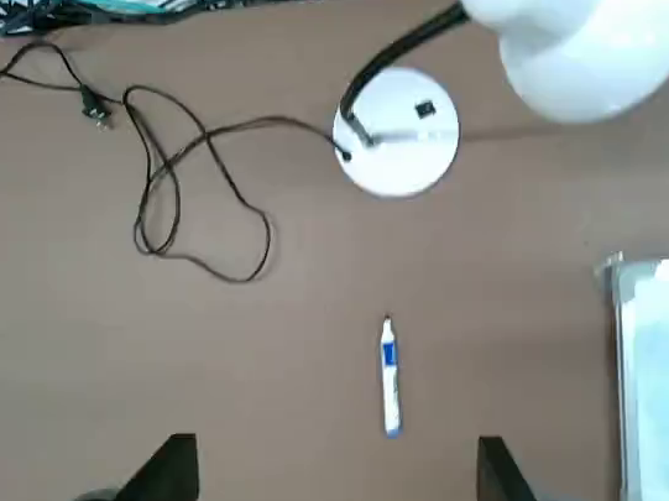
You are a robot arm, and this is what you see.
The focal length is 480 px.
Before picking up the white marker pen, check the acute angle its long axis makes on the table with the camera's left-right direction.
86 degrees.
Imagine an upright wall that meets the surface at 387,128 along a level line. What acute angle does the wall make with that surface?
86 degrees.
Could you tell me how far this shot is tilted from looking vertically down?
9 degrees.
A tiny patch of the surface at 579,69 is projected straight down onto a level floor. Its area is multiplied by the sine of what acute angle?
29 degrees.
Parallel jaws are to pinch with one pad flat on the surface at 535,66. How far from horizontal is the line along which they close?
18 degrees.
